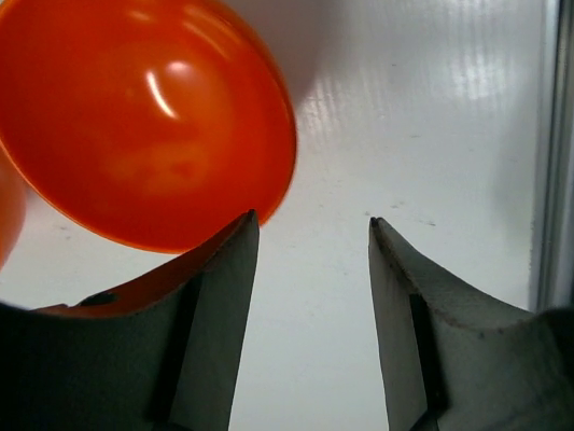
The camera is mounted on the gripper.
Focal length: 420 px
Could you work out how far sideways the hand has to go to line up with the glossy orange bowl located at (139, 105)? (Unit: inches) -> Left: 3.0 inches.
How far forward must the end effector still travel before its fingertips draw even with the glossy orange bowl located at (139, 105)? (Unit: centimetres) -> About 5.4 centimetres.
